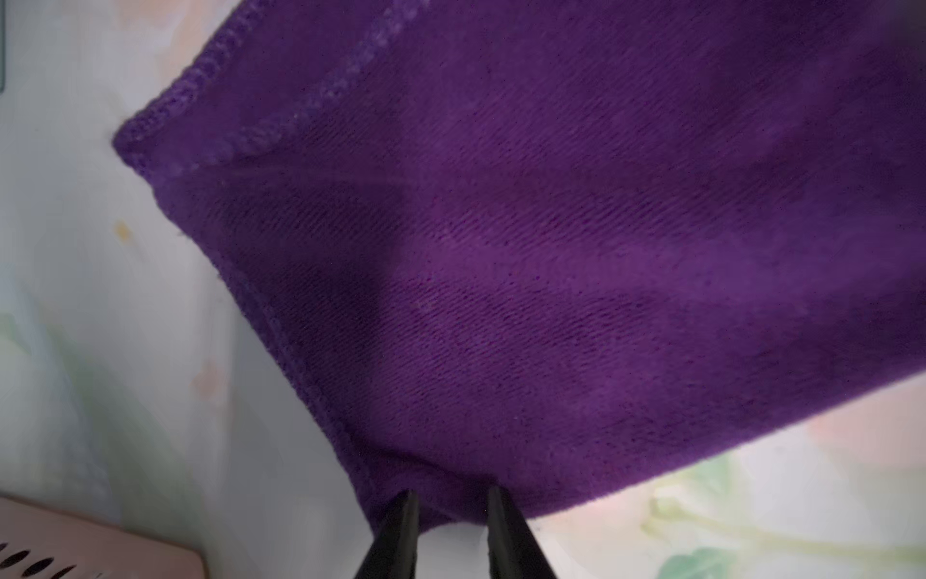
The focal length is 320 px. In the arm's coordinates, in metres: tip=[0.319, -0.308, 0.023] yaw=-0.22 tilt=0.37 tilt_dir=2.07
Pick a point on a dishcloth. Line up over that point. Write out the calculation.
Dishcloth: pixel (552, 250)
Spot straight below the gripper: (458, 477)
Error right in the image ≈ 0.025 m
Error up in the image ≈ 0.063 m
Image right, in the arm's axes = (cos(yaw), sin(yaw)) = (cos(-0.22), sin(-0.22)) = (0.976, -0.218)
Image up, in the arm's axes = (-sin(yaw), cos(yaw)) = (0.218, 0.976)
Move = error right × image right + error up × image up = 0.025 × (0.976, -0.218) + 0.063 × (0.218, 0.976) = (0.038, 0.056) m
Target = tip + move = (0.319, -0.308) + (0.038, 0.056) = (0.357, -0.252) m
Length of the move = √(0.038² + 0.056²) = 0.068 m
Lined up to begin with (within 0.02 m)? 0.068 ≥ 0.02, so no
